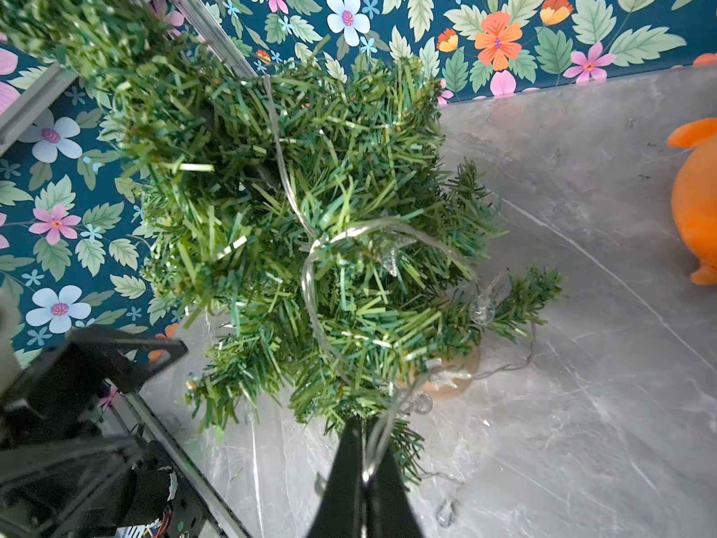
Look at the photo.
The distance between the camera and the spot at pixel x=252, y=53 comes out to 72.0 centimeters.
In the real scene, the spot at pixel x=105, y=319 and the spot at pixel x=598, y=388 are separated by 85.1 centimeters, point to point.
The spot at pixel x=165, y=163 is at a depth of 11.1 centimeters.
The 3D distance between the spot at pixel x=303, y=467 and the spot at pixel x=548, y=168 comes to 50.0 centimeters.
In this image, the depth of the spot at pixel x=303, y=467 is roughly 40.0 centimeters.
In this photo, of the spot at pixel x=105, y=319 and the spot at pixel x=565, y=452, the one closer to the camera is the spot at pixel x=565, y=452.
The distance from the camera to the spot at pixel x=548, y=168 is 41.7 centimeters.
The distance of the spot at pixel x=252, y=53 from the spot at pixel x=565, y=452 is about 90.3 centimeters.
